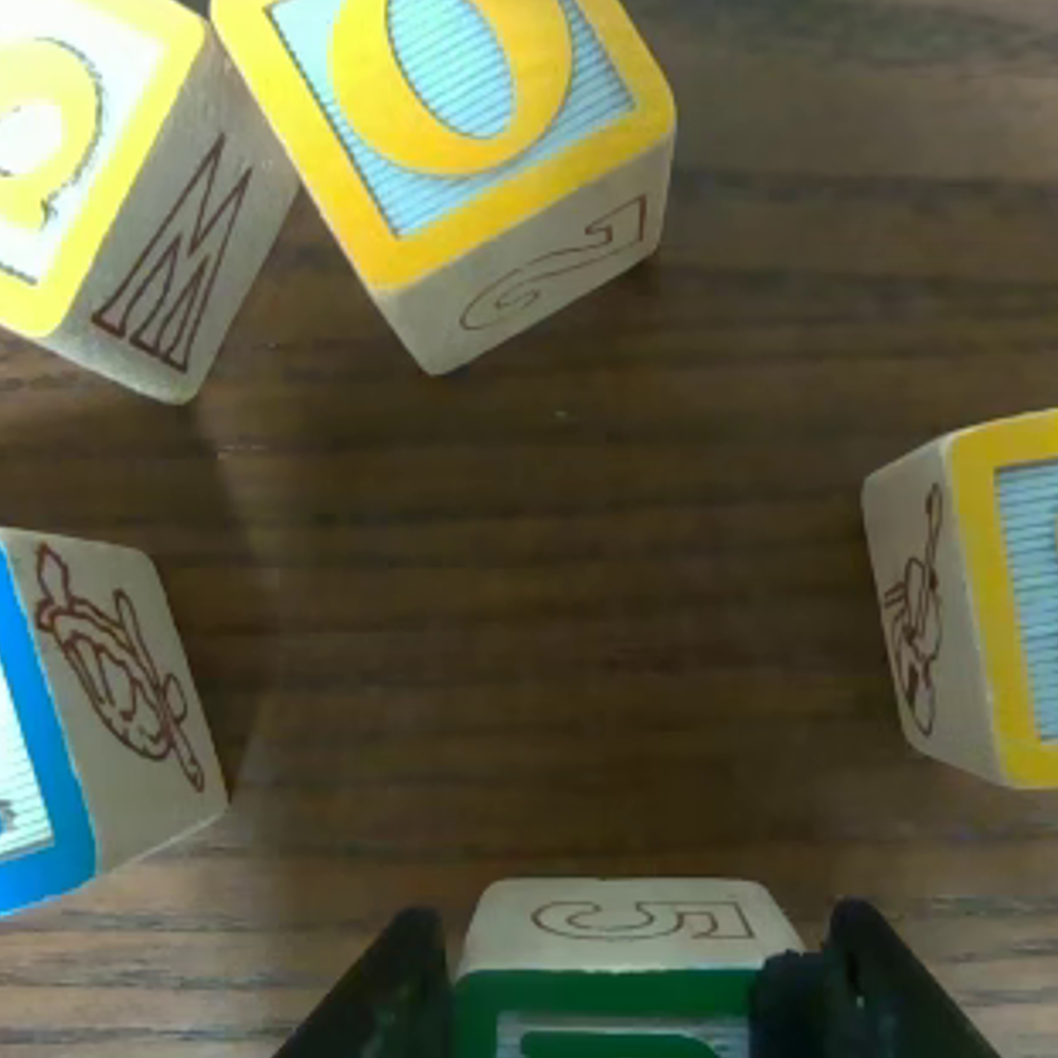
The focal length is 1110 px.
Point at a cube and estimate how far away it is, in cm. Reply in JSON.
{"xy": [610, 961], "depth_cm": 8.1}
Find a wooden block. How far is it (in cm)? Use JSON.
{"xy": [11, 141], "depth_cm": 8.8}
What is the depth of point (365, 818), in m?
0.12
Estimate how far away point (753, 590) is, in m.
0.12
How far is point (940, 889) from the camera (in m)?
0.12
